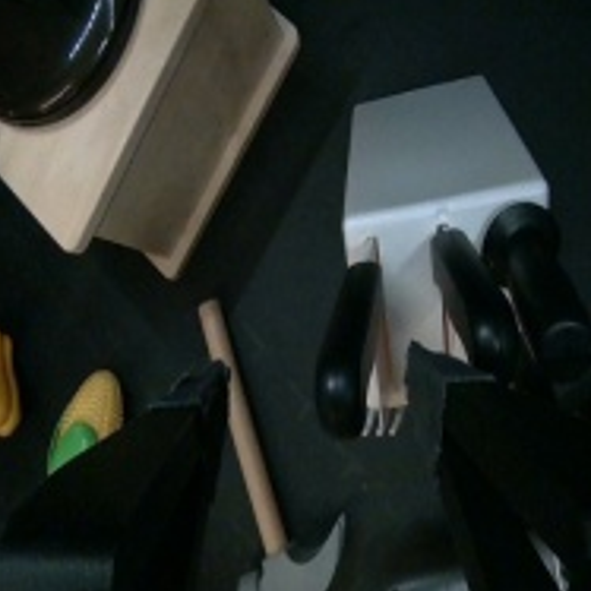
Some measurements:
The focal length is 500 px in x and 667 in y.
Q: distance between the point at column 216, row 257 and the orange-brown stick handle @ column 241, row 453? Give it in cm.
around 10.4 cm

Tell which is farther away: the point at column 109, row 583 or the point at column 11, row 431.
the point at column 11, row 431

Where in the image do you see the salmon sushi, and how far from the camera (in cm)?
The camera can't see the salmon sushi from here.

